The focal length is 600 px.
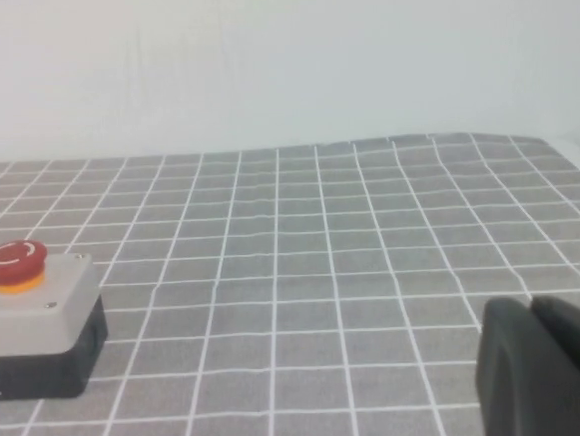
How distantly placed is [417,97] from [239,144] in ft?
0.761

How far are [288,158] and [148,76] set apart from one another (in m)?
0.195

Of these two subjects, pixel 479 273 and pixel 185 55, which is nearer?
pixel 479 273

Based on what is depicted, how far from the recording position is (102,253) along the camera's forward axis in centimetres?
54.6

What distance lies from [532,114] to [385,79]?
19.2cm

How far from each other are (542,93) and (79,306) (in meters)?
0.618

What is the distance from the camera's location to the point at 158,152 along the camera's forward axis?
77.6 cm

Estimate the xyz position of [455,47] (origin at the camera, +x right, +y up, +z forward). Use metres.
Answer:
(0.199, 0.205, 0.732)

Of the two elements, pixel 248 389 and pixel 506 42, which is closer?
pixel 248 389

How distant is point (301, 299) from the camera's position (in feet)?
1.511

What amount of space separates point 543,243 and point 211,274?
28.3 centimetres

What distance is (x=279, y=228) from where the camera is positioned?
571 millimetres

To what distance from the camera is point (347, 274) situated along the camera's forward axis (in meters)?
0.489

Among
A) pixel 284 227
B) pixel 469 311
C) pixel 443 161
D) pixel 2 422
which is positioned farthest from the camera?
pixel 443 161

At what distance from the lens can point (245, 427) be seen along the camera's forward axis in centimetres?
34.7

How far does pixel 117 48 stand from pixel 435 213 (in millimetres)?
420

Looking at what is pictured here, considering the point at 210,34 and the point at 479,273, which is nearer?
the point at 479,273

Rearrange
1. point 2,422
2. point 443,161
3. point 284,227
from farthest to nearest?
point 443,161 > point 284,227 > point 2,422

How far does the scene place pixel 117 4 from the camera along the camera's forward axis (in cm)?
69.9

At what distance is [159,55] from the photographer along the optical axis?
72.5 centimetres

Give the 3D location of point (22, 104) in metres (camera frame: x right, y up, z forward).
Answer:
(-0.328, 0.139, 0.751)

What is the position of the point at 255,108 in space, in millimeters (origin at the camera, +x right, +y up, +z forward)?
(-44, 137, 756)

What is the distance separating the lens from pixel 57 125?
76.2 centimetres
